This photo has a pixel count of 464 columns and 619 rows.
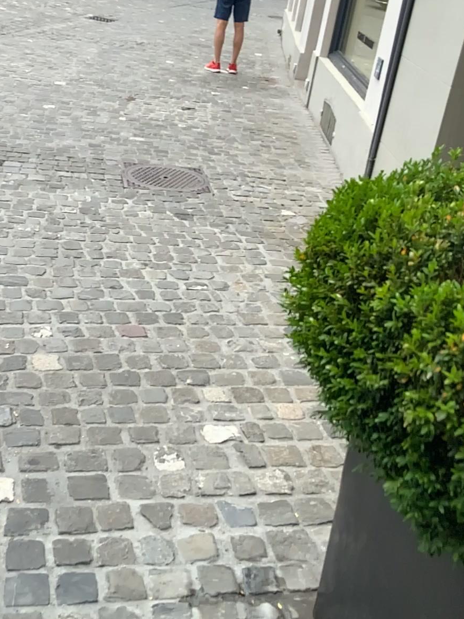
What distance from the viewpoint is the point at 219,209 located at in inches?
177

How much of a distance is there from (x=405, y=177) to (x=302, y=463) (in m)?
1.17

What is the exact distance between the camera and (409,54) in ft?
13.4

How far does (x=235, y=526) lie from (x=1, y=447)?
66 cm

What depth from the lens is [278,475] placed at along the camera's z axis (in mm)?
2313

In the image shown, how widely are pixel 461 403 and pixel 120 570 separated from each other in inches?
44.7

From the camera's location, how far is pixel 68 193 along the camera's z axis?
4.34 meters

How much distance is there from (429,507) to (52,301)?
225 cm

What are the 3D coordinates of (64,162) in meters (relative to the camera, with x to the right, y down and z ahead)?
(-0.98, -0.86, 4.83)

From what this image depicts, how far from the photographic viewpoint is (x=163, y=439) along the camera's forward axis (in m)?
2.41

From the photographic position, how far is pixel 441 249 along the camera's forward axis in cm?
110

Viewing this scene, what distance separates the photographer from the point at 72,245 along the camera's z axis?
369 centimetres

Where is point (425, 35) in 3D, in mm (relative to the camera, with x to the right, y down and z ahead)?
(923, -1307, 3977)

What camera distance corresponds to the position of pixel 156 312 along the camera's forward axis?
3169 millimetres

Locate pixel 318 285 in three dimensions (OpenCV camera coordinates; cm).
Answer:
(14, -4, 135)

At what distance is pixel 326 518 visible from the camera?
85.5 inches

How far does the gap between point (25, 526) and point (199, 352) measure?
107 cm
